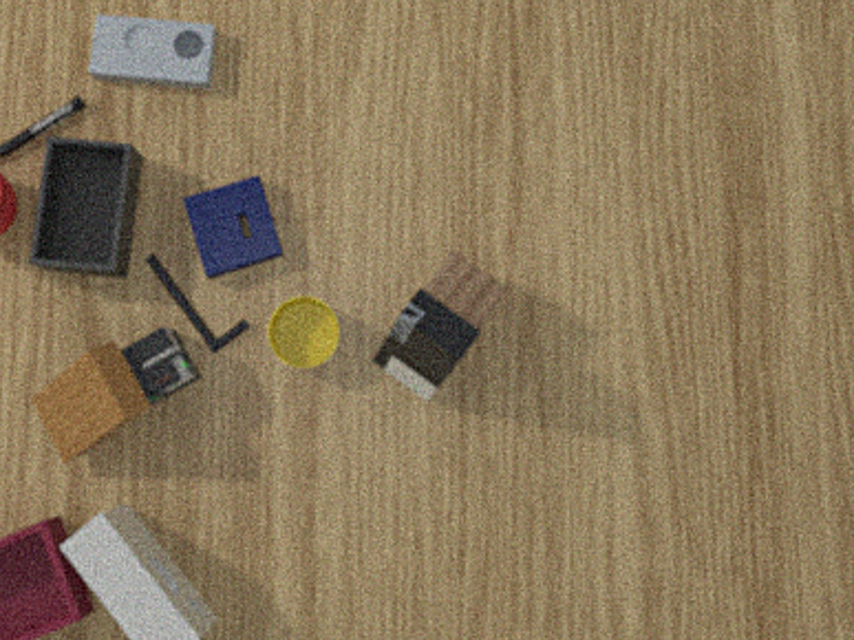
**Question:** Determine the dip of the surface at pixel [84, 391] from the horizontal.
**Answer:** about 42°

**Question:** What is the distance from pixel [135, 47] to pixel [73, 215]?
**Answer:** about 136 millimeters

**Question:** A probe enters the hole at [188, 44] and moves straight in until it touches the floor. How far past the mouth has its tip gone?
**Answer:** about 16 millimeters

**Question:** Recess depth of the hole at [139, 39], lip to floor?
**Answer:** about 4 millimeters

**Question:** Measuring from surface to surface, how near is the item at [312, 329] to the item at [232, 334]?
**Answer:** about 17 millimeters

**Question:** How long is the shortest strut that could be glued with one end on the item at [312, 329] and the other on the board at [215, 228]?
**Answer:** about 36 millimeters

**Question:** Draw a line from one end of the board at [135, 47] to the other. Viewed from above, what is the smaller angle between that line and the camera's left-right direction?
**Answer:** about 5°

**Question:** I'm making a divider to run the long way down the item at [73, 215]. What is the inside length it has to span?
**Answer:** about 86 millimeters

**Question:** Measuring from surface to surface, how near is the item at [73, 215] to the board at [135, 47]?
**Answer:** about 57 millimeters

